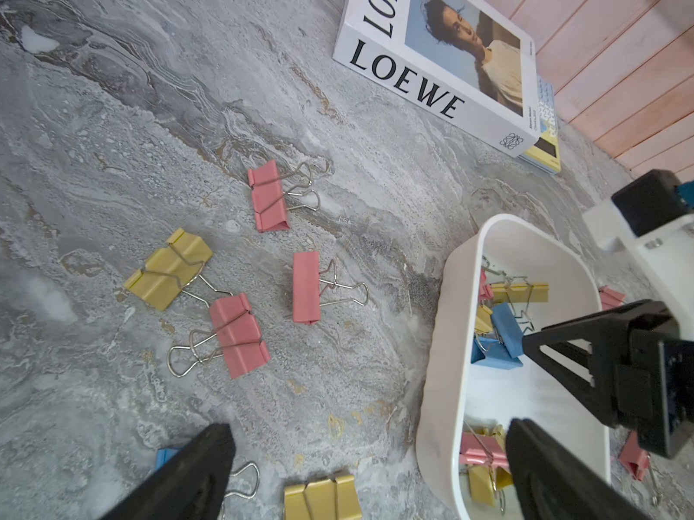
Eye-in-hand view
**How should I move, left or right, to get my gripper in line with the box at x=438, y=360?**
For the box at x=438, y=360, it's right.

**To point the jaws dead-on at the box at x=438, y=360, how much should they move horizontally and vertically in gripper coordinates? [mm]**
Shift 57 mm right and 88 mm down.

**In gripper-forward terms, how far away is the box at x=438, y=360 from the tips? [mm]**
About 122 mm, forward only.

